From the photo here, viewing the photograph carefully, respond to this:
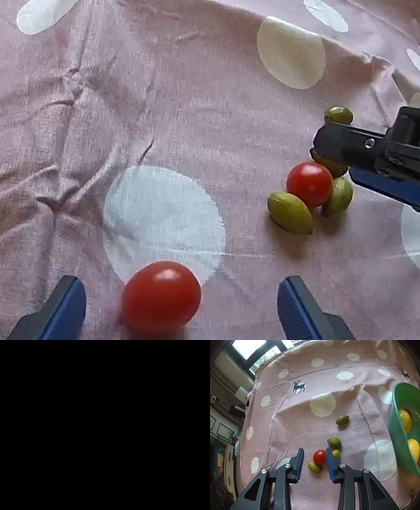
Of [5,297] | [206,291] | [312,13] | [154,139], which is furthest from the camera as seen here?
[312,13]

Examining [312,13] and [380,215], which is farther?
[312,13]

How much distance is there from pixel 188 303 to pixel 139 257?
0.04 metres

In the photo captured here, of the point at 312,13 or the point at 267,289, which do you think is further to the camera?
the point at 312,13

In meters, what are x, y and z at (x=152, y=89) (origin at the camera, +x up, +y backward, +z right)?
(0.050, -0.208, -0.035)

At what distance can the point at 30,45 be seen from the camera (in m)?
0.19

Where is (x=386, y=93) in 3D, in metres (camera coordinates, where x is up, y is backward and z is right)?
(0.073, -0.287, 0.164)

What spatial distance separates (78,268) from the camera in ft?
0.41

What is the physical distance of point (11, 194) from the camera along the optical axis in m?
0.11

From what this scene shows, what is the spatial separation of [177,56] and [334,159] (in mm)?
127

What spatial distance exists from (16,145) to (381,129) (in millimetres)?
265

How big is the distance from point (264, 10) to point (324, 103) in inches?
5.09

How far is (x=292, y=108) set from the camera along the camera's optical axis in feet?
0.84

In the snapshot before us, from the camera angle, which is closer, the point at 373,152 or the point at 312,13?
the point at 373,152

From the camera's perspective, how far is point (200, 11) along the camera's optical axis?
24.1cm

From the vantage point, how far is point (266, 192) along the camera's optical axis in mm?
202

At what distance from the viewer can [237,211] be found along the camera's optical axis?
188mm

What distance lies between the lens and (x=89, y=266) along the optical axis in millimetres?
130

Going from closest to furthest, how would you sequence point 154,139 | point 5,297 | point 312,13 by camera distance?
point 5,297 < point 154,139 < point 312,13

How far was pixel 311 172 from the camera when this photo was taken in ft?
0.64

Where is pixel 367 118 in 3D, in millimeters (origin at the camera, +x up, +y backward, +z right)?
(46, -274, 135)

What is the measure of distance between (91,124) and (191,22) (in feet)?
0.41

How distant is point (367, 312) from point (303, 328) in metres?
0.12
